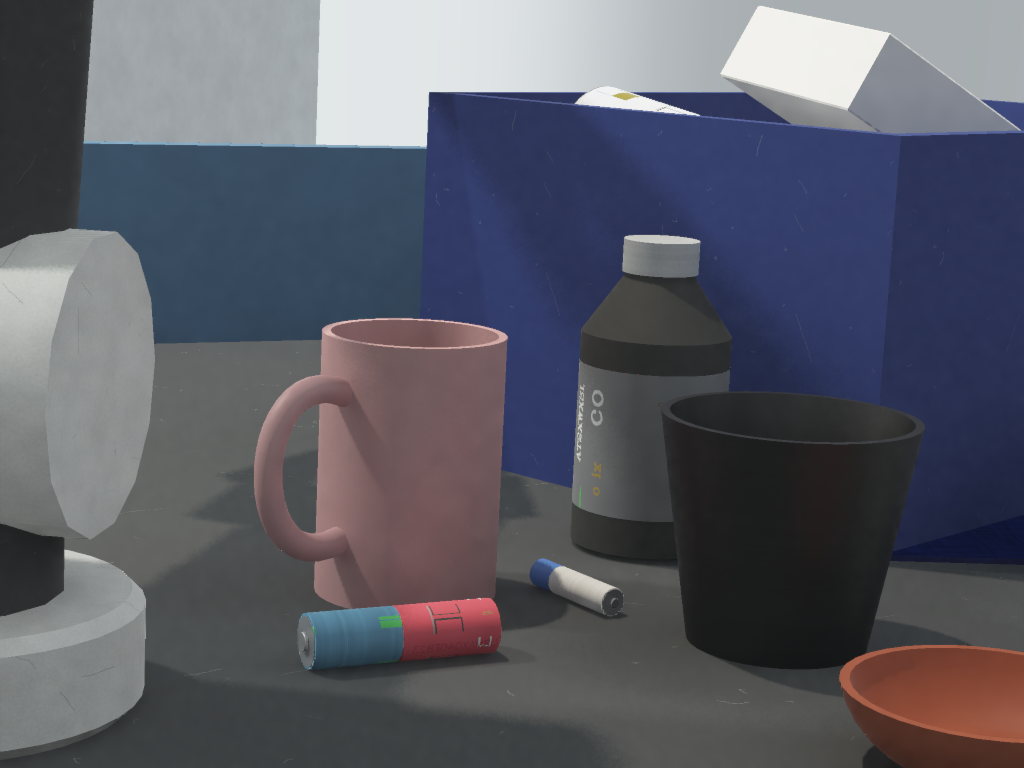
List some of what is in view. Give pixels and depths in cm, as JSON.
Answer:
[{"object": "cup", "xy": [785, 521], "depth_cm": 68.1}, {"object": "bottle", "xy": [627, 391], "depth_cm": 80.9}]

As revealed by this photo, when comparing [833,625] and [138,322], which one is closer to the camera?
[138,322]

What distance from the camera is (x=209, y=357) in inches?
48.29

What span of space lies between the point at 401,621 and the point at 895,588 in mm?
221

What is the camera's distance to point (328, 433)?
29.23 inches

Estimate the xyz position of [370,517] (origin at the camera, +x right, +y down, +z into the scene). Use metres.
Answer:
(-0.049, 0.047, 0.733)

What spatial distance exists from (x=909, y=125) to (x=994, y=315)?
0.119m

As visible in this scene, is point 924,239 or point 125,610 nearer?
point 125,610

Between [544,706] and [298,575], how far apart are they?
0.162m

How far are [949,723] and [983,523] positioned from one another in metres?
0.275

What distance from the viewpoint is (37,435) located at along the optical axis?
1.853 ft

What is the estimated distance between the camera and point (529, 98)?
1.015 metres

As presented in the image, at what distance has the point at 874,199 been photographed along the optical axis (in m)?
0.816

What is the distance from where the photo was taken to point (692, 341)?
31.78 inches

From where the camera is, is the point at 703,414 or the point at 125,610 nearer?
the point at 125,610

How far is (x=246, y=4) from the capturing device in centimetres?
564.9

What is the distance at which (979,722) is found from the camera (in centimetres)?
63.7

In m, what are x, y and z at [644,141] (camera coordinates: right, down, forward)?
(0.056, -0.103, 0.893)
